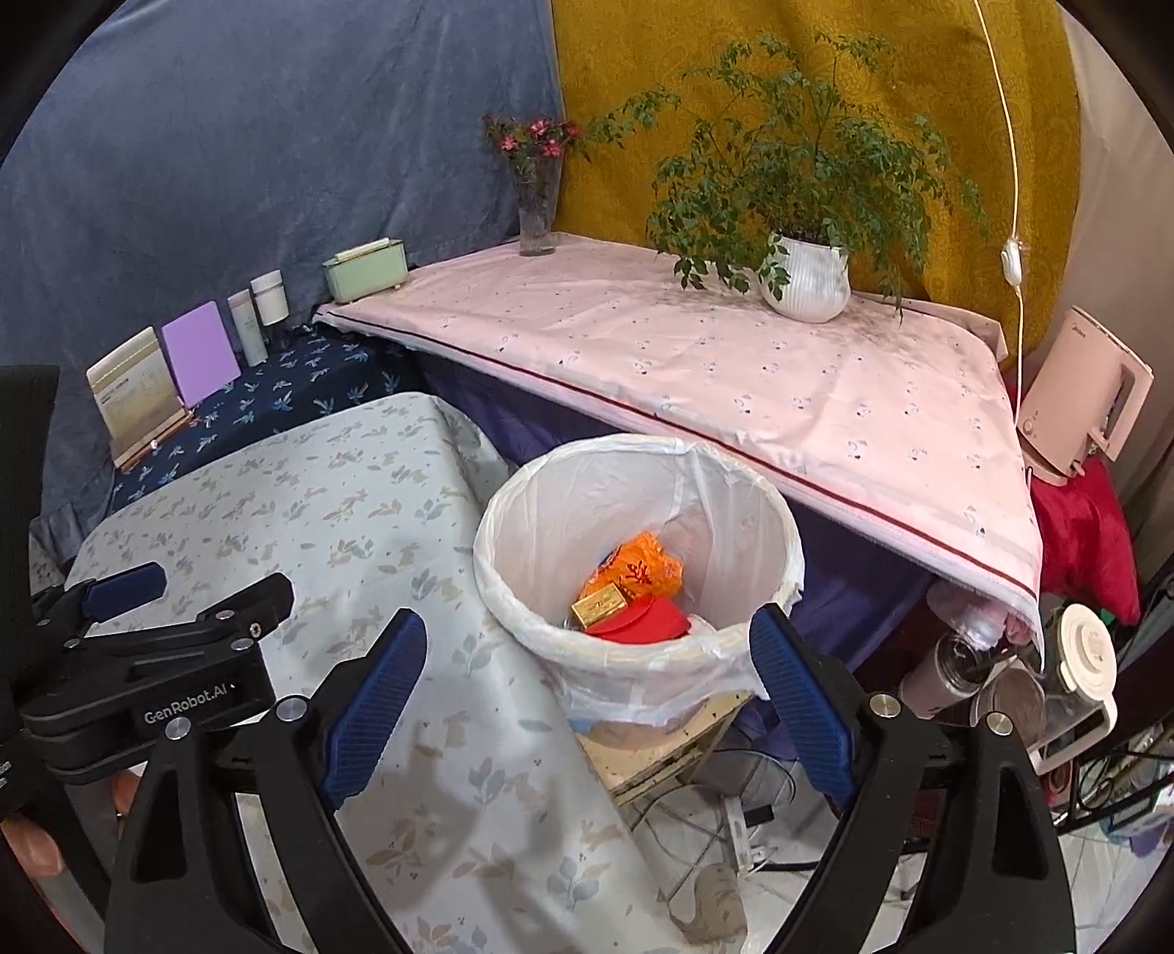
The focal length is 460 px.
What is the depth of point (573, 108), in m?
0.859
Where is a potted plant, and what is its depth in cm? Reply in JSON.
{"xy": [780, 147], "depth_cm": 47.3}
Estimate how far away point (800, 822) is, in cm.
68.7
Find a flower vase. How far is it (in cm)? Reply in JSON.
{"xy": [536, 180], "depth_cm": 97.9}
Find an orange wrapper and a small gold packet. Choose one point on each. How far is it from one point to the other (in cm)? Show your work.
Orange wrapper: at (637, 564), depth ≈ 48.2 cm
Small gold packet: at (605, 601), depth ≈ 48.7 cm
Gap across the image ≈ 5.4 cm
Depth gap = 48.7 − 48.2 = 0.5 cm
Distance = √(gap across the image² + depth gap²) = √(5.4² + 0.5²) = 5.4 cm
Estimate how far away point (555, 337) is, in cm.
56.0
